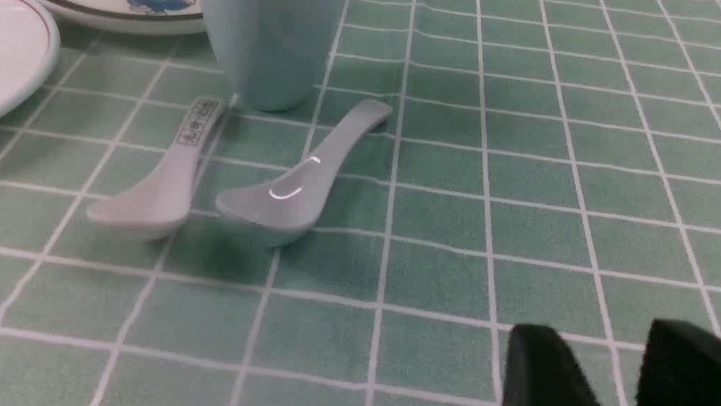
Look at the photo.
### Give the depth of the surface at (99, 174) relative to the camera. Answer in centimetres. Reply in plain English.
The camera sees the surface at (99, 174) at a depth of 32.3 cm.

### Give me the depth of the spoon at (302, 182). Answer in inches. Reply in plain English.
The camera is separated from the spoon at (302, 182) by 12.4 in.

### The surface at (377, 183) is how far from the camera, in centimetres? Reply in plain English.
In camera coordinates, the surface at (377, 183) has a depth of 33.7 cm.

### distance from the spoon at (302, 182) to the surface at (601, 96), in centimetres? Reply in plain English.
The Euclidean distance from the spoon at (302, 182) to the surface at (601, 96) measures 21.4 cm.

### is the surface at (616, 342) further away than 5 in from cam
yes

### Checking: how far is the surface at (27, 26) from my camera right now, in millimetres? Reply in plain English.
Looking through the camera, the surface at (27, 26) is about 381 mm away.

